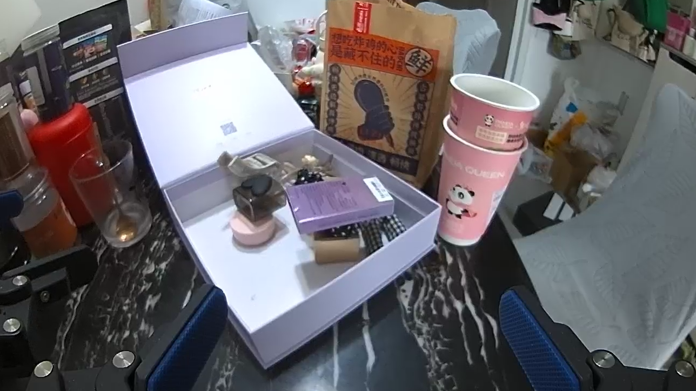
Q: Where is the lilac gift box seen at (203, 97) relative to the brown paper bag seen at (387, 75) in the image, left or right?
A: Left
Q: Taking the brown paper bag seen at (387, 75) as the starting point, is the small purple box seen at (350, 199) up or down in the frame?
A: Down
Q: In the frame, is the lilac gift box seen at (203, 97) to the right or to the left of the small purple box seen at (350, 199)?
A: Left
Q: In the photo, compared with the small purple box seen at (350, 199), is the lilac gift box seen at (203, 97) down or up?
A: Up
